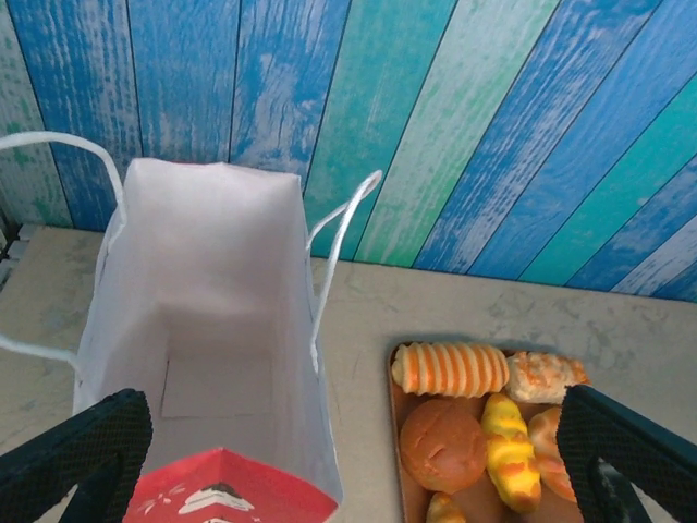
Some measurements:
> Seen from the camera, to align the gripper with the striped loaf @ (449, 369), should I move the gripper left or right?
right
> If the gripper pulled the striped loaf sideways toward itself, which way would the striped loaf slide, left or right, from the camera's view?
left
